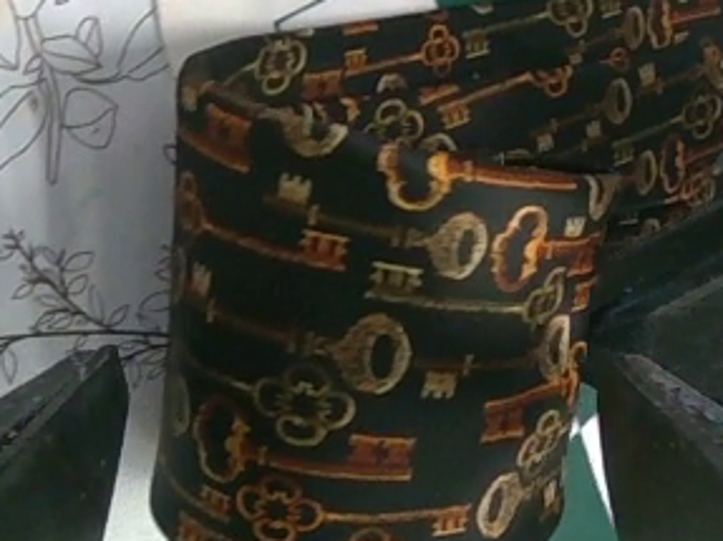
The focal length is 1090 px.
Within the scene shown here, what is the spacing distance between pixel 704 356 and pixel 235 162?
0.08 meters

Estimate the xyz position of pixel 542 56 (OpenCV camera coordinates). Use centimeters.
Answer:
(3.6, -4.2, 21.3)

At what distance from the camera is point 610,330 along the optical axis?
0.561ft

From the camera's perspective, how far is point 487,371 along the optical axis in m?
0.14

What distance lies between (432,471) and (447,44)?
90 mm

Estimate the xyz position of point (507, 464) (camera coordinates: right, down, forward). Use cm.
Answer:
(2.0, 2.6, 14.9)

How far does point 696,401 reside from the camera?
12.0cm

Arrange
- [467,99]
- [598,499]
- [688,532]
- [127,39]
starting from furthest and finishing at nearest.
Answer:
[598,499]
[467,99]
[127,39]
[688,532]

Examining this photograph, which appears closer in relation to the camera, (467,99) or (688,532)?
(688,532)

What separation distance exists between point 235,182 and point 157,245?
0.04m

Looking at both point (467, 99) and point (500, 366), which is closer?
point (500, 366)

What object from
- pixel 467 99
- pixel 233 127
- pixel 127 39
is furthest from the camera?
pixel 467 99

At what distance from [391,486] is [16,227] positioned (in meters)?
0.07

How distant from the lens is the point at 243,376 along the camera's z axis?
142mm

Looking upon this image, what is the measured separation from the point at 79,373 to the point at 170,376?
0.02 metres

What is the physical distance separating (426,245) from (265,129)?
2.4cm

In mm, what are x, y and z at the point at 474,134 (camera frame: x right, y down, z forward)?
(21, -25, 201)

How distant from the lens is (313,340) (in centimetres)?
13.8

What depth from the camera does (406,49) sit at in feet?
0.64

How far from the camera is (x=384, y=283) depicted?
0.443 feet

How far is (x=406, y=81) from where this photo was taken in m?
0.20

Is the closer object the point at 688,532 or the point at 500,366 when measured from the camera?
the point at 688,532

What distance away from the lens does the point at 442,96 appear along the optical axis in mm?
198
